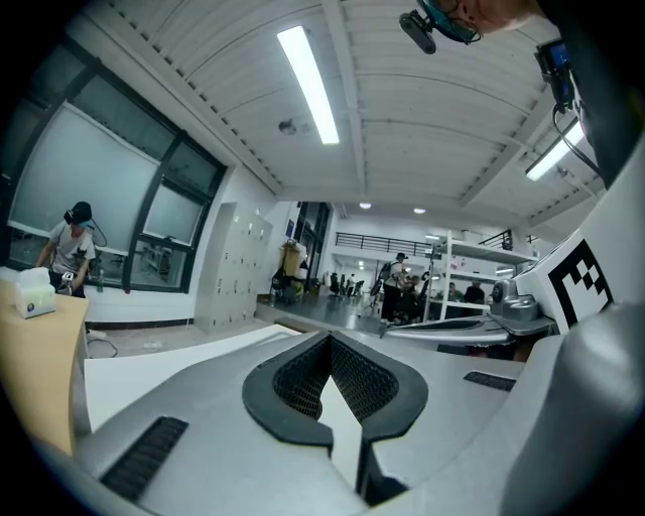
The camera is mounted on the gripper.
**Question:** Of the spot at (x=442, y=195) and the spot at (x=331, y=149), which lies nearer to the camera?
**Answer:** spot at (x=331, y=149)

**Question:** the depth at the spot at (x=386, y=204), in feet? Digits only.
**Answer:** 8.7

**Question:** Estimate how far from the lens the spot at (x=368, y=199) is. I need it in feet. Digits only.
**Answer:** 8.9

